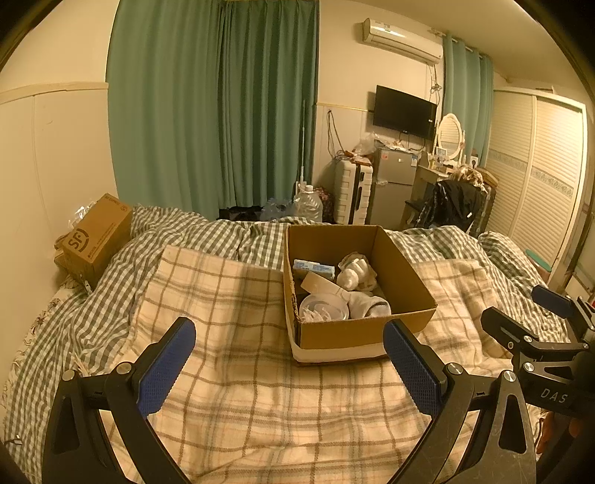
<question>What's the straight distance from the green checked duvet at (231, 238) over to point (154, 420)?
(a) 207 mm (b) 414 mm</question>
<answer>b</answer>
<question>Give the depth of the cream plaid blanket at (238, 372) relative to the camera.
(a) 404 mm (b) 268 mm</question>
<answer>b</answer>
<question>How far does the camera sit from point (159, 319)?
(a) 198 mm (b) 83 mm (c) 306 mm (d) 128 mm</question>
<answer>c</answer>
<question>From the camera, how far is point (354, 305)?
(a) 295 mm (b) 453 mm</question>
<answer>a</answer>
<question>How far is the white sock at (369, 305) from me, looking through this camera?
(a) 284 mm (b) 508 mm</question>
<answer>a</answer>
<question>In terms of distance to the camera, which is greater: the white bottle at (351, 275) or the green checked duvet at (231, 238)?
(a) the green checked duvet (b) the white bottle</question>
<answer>a</answer>
